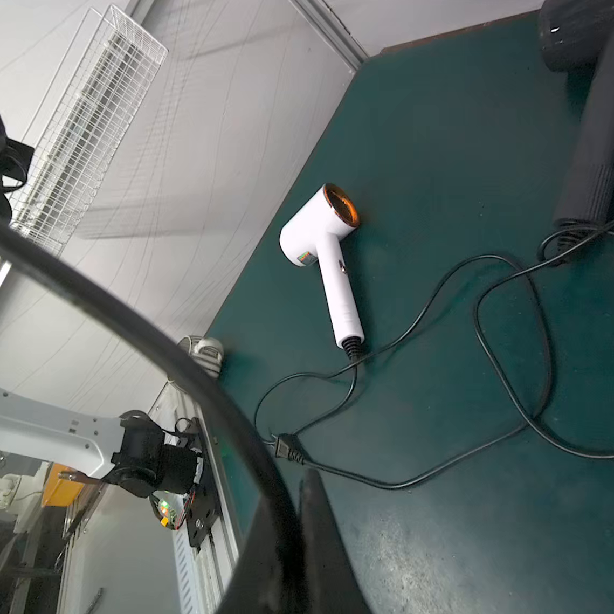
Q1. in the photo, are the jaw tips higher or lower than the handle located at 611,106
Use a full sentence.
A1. The jaw tips are lower in the photo.

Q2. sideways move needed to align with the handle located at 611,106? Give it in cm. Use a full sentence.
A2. The left/right gap between the gripper fingers and the handle located at 611,106 measures 26.6cm right.

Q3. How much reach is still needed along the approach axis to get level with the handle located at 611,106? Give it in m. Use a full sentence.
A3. Ignoring sideways offset, the handle located at 611,106 is ahead of the fingertips along the gripper's axis by 0.271m.

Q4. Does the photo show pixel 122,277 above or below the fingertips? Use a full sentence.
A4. Pixel 122,277 appears above the fingertips in the photo.

